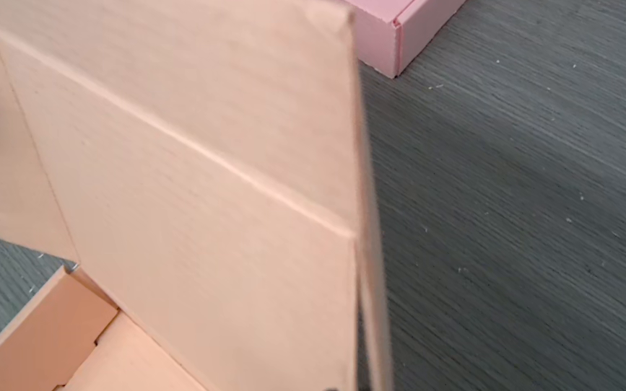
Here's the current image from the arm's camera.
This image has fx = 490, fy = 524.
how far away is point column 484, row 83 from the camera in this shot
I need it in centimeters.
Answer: roughly 28 cm
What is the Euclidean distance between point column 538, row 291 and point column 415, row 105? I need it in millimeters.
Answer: roughly 114 mm
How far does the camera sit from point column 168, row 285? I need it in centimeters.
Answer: roughly 15 cm
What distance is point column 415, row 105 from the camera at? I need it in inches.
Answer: roughly 11 in
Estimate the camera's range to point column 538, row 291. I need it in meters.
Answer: roughly 0.22 m
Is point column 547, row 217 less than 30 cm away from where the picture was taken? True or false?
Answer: true
